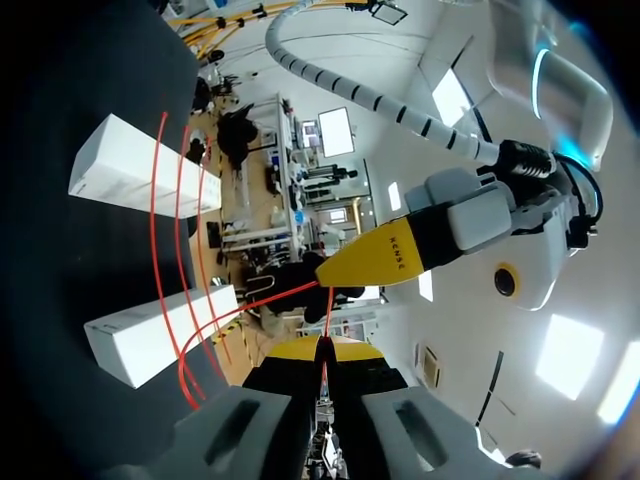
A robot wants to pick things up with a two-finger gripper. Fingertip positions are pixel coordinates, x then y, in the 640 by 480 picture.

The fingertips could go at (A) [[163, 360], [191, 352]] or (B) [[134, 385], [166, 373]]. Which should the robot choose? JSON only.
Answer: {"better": "A", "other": "misses"}

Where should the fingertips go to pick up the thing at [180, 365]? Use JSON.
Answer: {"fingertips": [[177, 378], [183, 327]]}

